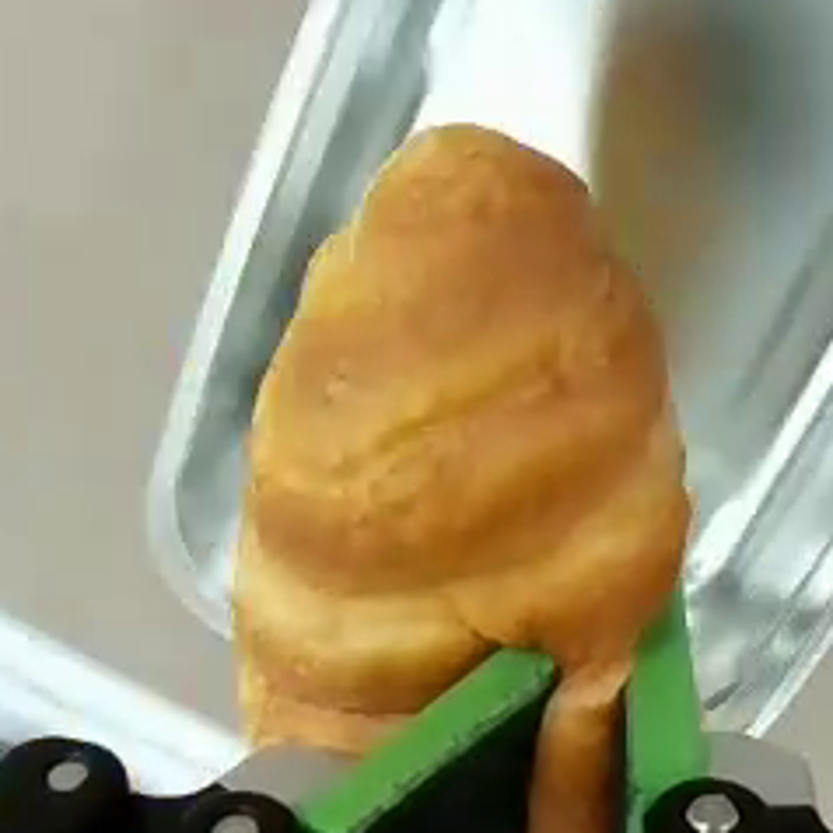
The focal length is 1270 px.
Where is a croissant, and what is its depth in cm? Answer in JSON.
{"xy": [467, 491], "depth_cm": 12.4}
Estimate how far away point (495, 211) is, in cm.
12.7
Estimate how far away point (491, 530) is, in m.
0.125
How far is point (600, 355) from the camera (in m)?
0.129
